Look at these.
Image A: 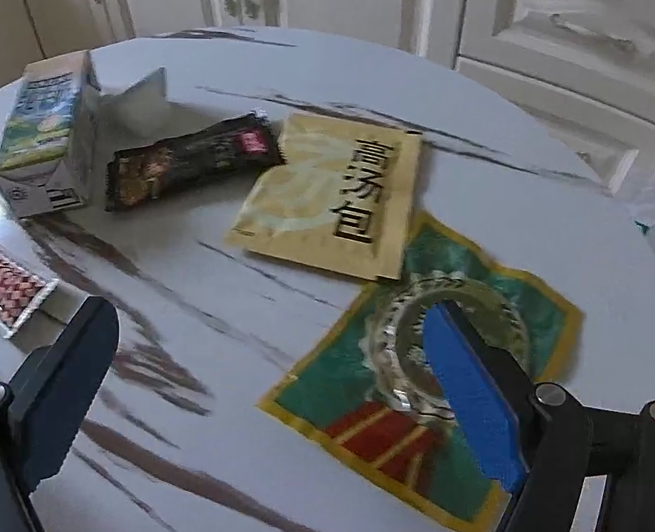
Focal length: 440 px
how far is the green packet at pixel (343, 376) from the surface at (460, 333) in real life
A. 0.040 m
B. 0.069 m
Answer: B. 0.069 m
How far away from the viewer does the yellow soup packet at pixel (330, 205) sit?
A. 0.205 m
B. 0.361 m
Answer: A. 0.205 m
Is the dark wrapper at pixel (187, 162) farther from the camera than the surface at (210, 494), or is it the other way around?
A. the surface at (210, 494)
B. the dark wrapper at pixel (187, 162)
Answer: B. the dark wrapper at pixel (187, 162)
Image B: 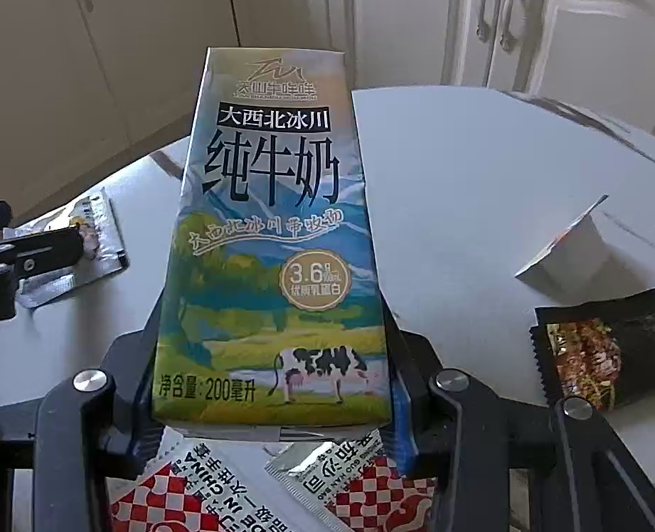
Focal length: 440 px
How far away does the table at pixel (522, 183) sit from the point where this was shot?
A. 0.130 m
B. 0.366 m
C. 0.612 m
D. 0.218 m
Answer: D. 0.218 m
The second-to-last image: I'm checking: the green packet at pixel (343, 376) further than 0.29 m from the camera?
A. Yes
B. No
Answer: B. No
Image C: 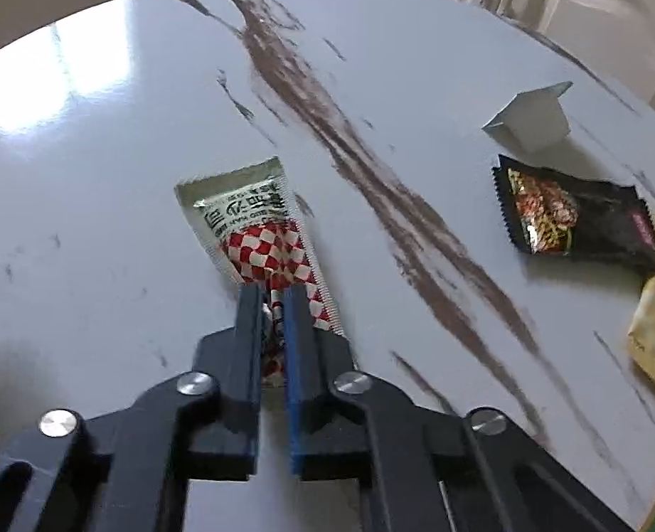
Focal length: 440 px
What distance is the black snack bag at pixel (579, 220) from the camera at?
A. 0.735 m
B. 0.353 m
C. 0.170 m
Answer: C. 0.170 m
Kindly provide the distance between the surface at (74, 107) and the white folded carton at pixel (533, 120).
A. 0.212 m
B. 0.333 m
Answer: A. 0.212 m
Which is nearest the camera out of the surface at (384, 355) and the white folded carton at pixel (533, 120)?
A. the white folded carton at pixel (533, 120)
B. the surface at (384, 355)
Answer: B. the surface at (384, 355)
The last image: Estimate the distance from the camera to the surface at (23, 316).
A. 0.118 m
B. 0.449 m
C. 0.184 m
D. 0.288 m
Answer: A. 0.118 m
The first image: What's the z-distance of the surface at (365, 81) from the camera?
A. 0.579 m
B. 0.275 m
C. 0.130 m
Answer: B. 0.275 m
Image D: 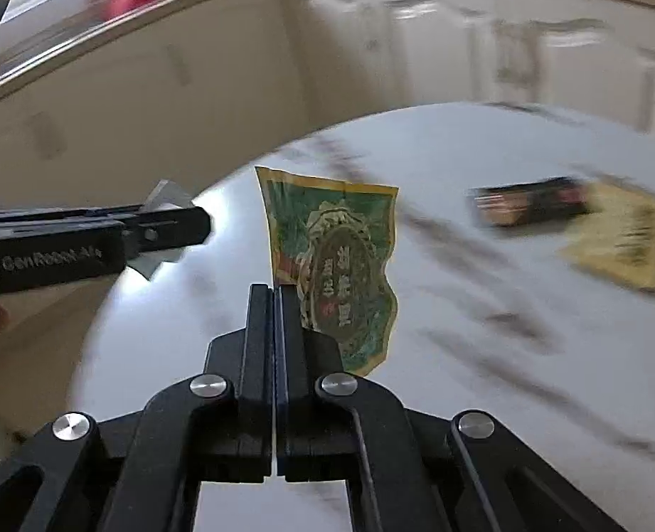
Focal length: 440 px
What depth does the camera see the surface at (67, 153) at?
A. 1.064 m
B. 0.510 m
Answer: A. 1.064 m
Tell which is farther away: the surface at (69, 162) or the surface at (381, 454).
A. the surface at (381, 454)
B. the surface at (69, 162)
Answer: B. the surface at (69, 162)
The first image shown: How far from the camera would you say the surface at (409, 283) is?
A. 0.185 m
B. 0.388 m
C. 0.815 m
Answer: A. 0.185 m
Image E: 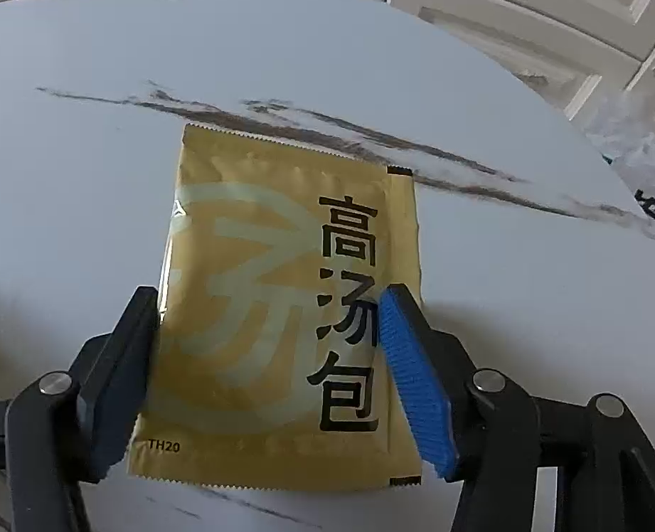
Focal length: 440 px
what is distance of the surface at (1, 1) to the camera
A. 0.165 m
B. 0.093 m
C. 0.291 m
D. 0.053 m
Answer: A. 0.165 m
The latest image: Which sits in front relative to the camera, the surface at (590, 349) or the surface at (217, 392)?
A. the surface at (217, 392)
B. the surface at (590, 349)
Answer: A. the surface at (217, 392)
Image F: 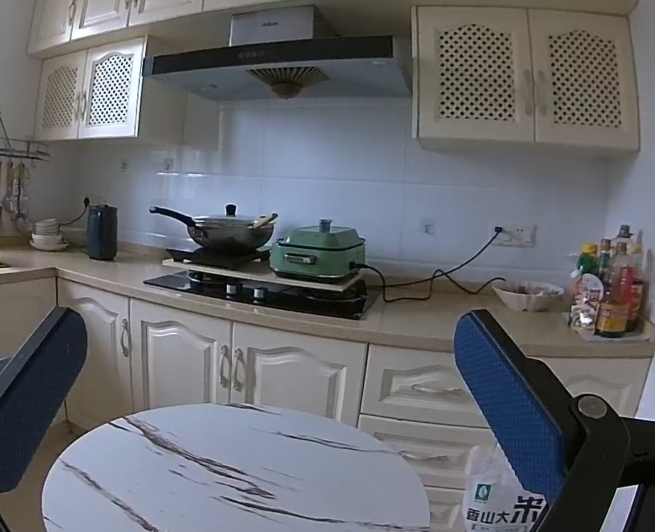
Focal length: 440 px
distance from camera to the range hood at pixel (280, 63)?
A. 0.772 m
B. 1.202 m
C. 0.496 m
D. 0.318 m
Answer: B. 1.202 m
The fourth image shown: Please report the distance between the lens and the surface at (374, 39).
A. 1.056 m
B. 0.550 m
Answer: A. 1.056 m
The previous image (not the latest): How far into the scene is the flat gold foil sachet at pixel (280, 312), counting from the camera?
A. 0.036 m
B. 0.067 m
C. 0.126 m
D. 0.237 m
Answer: C. 0.126 m
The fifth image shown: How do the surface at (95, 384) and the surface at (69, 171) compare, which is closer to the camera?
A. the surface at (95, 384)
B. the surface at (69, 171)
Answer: A. the surface at (95, 384)
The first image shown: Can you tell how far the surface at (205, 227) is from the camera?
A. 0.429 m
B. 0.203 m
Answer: B. 0.203 m
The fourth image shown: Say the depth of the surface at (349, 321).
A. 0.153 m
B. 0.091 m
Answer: A. 0.153 m
